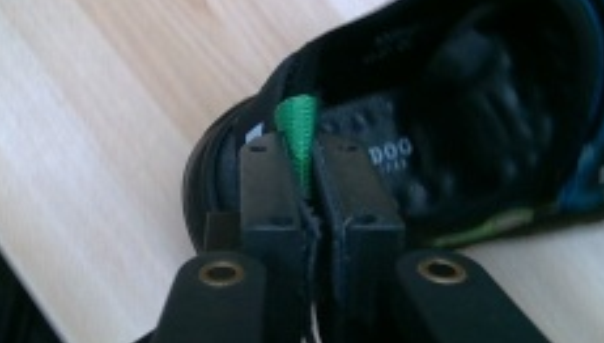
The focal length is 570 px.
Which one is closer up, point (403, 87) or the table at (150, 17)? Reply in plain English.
In the depth comparison of point (403, 87) and the table at (150, 17), the closer one is point (403, 87).
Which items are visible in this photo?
A shoe, a green fabric tab, gripper jaws and a wood-patterned surface.
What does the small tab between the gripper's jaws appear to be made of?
Woven fabric.
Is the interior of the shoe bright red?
No, the interior of the shoe is black.
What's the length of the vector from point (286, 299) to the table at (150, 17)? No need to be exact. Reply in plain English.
The distance of point (286, 299) from the table at (150, 17) is about 0.17 metres.
